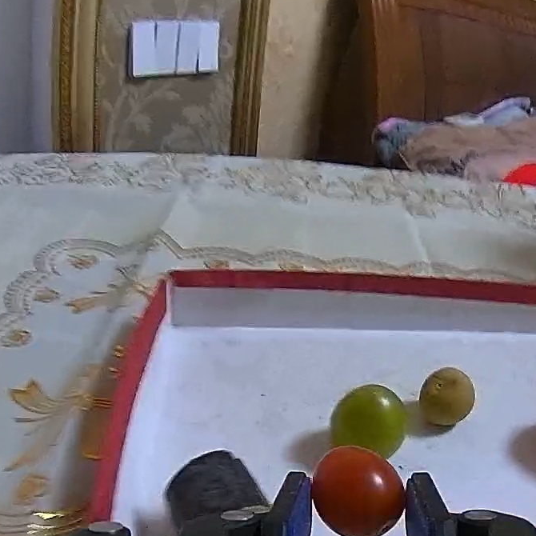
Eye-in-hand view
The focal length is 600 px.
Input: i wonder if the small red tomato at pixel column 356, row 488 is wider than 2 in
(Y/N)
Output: N
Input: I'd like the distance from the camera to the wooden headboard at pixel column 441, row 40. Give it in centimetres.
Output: That's 132 cm.
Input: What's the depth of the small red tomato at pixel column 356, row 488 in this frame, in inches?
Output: The depth is 6 in.
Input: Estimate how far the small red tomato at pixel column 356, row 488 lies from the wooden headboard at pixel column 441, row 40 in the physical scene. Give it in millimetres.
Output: Straight line: 1423 mm.
